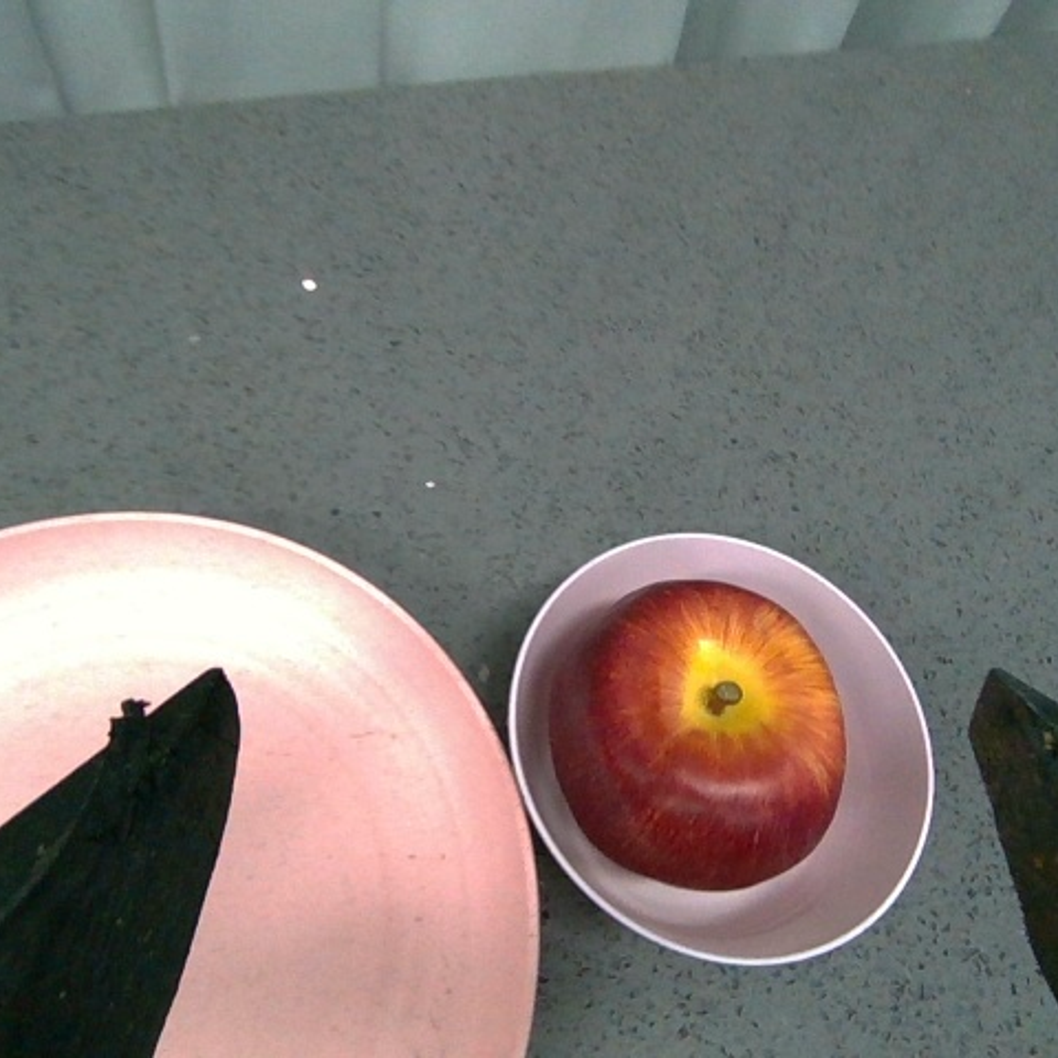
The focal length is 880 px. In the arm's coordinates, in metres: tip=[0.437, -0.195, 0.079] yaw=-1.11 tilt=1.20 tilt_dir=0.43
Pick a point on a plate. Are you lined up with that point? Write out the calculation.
Plate: pixel (371, 924)
Where the gripper would land if it went straight down: (488, 996)
Offset right in the image ≈ -0.032 m
Offset up in the image ≈ 0.018 m
Image right, in the arm's axes = (cos(yaw), sin(yaw)) = (cos(-1.11), sin(-1.11)) = (0.445, -0.896)
Image up, in the arm's axes = (-sin(yaw), cos(yaw)) = (0.896, 0.445)
Move = offset right × image right + offset up × image up = -0.032 × (0.445, -0.896) + 0.018 × (0.896, 0.445) = (0.002, 0.037) m
Target = tip + move = (0.437, -0.195) + (0.002, 0.037) = (0.439, -0.158) m
Length of the move = √(0.002² + 0.037²) = 0.037 m
Lined up (within 0.02 m)? 0.037 ≥ 0.02, so no
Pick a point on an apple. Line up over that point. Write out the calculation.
Apple: pixel (695, 706)
Where the gripper would land if it went straight down: (488, 996)
Offset right in the image ≈ 0.044 m
Offset up in the image ≈ 0.054 m
Image right, in the arm's axes = (cos(yaw), sin(yaw)) = (cos(-1.11), sin(-1.11)) = (0.445, -0.896)
Image up, in the arm's axes = (-sin(yaw), cos(yaw)) = (0.896, 0.445)
Move = offset right × image right + offset up × image up = 0.044 × (0.445, -0.896) + 0.054 × (0.896, 0.445) = (0.068, -0.015) m
Target = tip + move = (0.437, -0.195) + (0.068, -0.015) = (0.505, -0.210) m
Length of the move = √(0.068² + (-0.015)²) = 0.070 m
Already lined up (within 0.02 m)? 0.070 ≥ 0.02, so no
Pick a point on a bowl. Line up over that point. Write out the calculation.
Bowl: pixel (812, 909)
Where the gripper would land if it went straight down: (488, 996)
Offset right in the image ≈ 0.085 m
Offset up in the image ≈ 0.021 m
Image right, in the arm's axes = (cos(yaw), sin(yaw)) = (cos(-1.11), sin(-1.11)) = (0.445, -0.896)
Image up, in the arm's axes = (-sin(yaw), cos(yaw)) = (0.896, 0.445)
Move = offset right × image right + offset up × image up = 0.085 × (0.445, -0.896) + 0.021 × (0.896, 0.445) = (0.057, -0.067) m
Target = tip + move = (0.437, -0.195) + (0.057, -0.067) = (0.494, -0.262) m
Length of the move = √(0.057² + (-0.067)²) = 0.088 m
Already lined up (within 0.02 m)? 0.088 ≥ 0.02, so no
